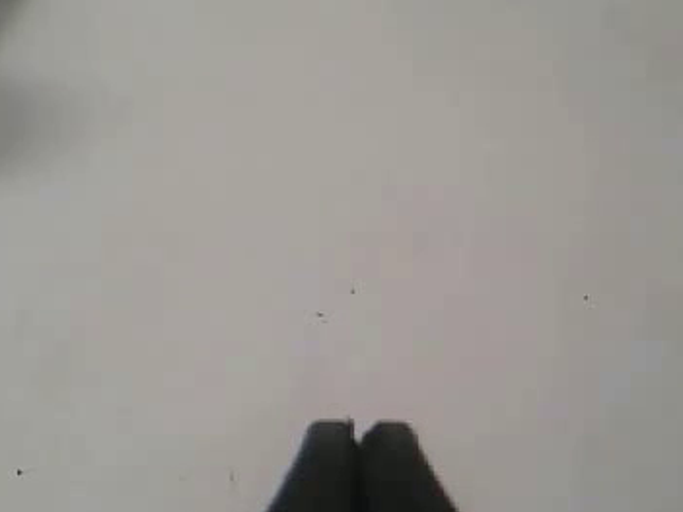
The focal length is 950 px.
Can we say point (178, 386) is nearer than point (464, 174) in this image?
Yes

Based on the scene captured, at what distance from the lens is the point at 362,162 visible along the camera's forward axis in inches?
15.19

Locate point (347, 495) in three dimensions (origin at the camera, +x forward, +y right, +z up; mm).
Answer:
(96, 1, -24)

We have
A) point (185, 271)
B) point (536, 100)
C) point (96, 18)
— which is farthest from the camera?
point (96, 18)

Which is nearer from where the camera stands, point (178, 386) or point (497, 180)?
point (178, 386)

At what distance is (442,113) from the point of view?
0.410 metres

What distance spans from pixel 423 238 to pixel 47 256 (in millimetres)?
138

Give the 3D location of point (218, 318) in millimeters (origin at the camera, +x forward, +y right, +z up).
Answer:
(323, -41, -21)

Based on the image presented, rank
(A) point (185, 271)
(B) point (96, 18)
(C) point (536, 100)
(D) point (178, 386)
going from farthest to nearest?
(B) point (96, 18)
(C) point (536, 100)
(A) point (185, 271)
(D) point (178, 386)

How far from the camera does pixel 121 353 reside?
0.313 m

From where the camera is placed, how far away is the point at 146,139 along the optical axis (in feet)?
1.339

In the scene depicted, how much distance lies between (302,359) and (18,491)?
9.1 cm

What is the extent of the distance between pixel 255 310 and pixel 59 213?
0.327 feet

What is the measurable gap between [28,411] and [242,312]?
74 mm

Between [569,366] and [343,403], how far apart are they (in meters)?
0.071

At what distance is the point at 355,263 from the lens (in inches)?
13.39

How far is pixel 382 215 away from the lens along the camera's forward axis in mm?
360

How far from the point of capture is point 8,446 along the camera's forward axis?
0.940 feet

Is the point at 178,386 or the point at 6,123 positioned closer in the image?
the point at 178,386

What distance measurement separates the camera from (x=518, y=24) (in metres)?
0.469

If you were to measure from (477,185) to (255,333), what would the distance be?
11.1 cm

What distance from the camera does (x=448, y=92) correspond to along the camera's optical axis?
424 mm

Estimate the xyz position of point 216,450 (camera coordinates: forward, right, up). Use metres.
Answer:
(0.280, -0.036, -0.057)
